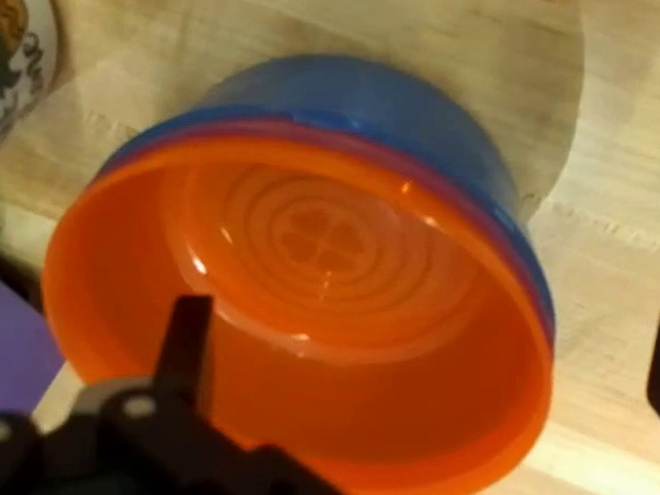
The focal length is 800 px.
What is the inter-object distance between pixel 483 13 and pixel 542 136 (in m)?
0.036

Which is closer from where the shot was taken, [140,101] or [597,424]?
[140,101]

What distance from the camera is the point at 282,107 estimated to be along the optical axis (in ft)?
0.536

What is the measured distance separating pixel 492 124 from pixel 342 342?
7.6cm

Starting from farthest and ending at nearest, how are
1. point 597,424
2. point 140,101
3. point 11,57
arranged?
point 597,424, point 140,101, point 11,57

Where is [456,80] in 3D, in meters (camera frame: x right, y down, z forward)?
(0.031, -0.042, 0.203)

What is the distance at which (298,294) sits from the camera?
23.2 centimetres

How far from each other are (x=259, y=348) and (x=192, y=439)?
0.446 feet

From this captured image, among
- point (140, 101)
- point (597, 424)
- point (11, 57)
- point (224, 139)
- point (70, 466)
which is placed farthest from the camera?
point (597, 424)

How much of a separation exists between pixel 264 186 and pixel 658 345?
103mm

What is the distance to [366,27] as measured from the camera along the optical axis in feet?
0.655

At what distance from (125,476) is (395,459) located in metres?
0.125

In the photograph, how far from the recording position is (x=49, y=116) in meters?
0.246

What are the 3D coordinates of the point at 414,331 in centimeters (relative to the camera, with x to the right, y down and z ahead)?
(2.3, 2.3, 22.5)

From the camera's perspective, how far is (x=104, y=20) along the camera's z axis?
0.716ft

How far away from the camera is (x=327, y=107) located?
165 millimetres

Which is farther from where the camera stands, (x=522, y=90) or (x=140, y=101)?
(x=140, y=101)

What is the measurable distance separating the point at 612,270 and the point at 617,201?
0.079ft

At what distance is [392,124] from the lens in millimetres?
168

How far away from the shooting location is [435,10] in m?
0.192

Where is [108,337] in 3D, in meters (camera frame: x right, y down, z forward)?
(-0.059, 0.024, 0.211)

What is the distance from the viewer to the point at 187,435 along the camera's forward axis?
0.106 meters
